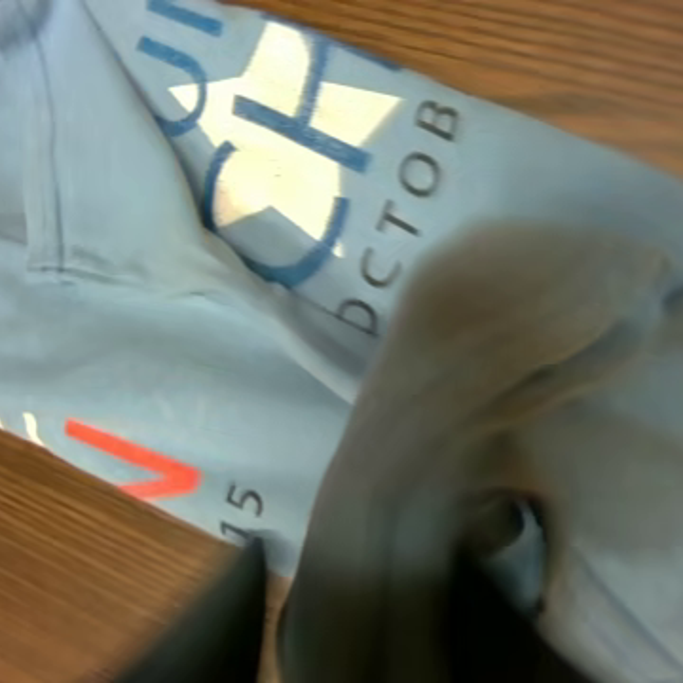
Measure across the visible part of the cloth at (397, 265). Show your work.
Actual span ≈ 18.0 cm
Endpoints: (278, 567), (466, 95)
Span in pixels = √((466 − 278)² + (567 − 95)²) = 508 px
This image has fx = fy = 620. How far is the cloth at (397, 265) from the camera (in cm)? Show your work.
Distance from the camera = focal length × actual span / span in pixels = 620 × 18.0 / 508 = 22.0 cm
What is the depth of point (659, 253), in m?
0.194
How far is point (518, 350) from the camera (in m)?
0.186
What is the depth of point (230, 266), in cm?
22.1
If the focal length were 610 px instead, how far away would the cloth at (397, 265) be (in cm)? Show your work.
Distance from the camera = focal length × actual span / span in pixels = 610 × 18.0 / 508 = 21.6 cm
